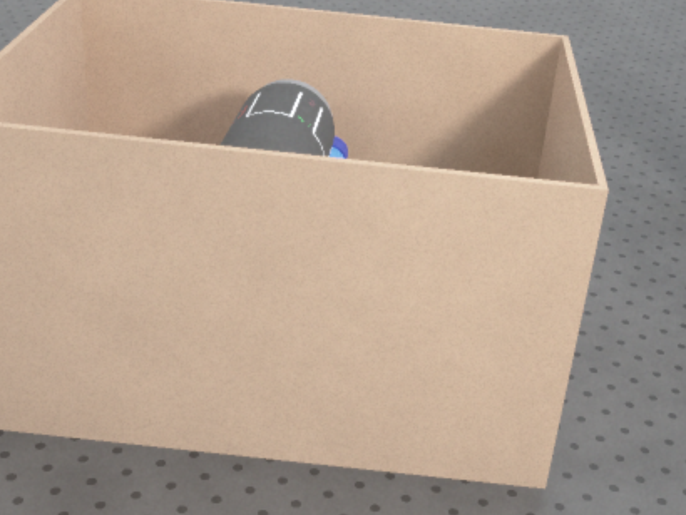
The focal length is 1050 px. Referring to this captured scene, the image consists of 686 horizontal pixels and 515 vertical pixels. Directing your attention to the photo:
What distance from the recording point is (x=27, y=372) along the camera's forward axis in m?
0.678

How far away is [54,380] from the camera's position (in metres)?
0.679

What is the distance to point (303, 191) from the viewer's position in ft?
1.941

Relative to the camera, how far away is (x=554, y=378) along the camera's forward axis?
0.640 meters

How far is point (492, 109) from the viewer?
826 millimetres

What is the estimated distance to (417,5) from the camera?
154.8 centimetres

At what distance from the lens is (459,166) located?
2.802 ft

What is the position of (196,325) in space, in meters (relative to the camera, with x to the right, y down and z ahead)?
(-0.089, 0.041, 0.646)

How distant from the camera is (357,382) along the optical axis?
65.6 centimetres

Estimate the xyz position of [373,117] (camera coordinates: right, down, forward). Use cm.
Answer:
(2.5, -11.2, 84.0)

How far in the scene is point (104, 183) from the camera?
60.2 centimetres

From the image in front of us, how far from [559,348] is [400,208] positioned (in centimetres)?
13.3

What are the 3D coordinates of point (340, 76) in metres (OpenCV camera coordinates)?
(-0.002, -0.143, 0.825)
